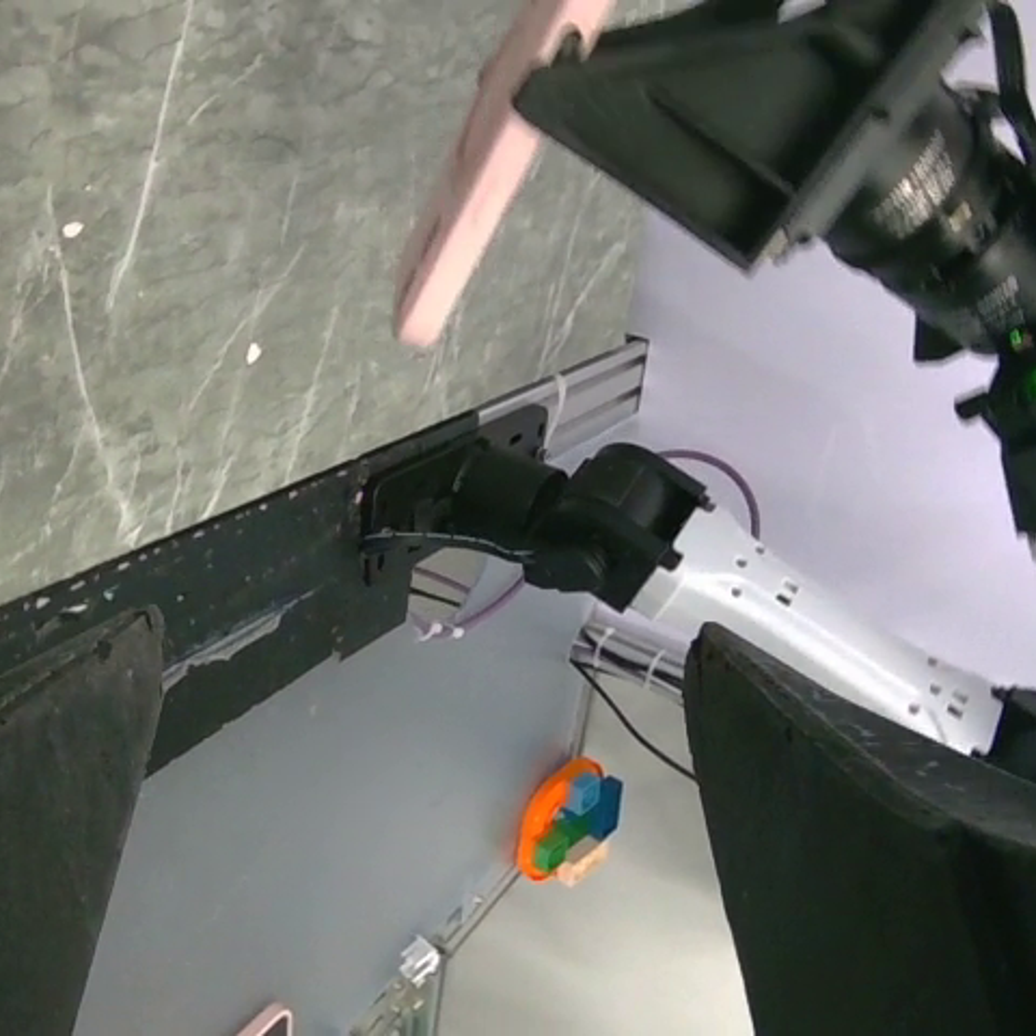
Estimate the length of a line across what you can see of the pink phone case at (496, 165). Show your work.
Real span: about 2.2 cm
Endpoints: (457, 145), (523, 179)
Span in the image = sqrt((523 - 457)^2 + (179 - 145)^2) = 74 px
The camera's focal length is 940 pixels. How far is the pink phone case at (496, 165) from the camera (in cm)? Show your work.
Distance from the camera = focal length * real span / span in the image = 940 * 2.2 / 74 = 27.9 cm
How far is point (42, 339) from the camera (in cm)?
32.8
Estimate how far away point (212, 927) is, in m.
0.53
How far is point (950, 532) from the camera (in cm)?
71.7
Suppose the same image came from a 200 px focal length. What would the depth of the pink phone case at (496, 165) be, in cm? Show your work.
Distance from the camera = focal length * real span / span in the image = 200 * 2.2 / 74 = 5.9 cm
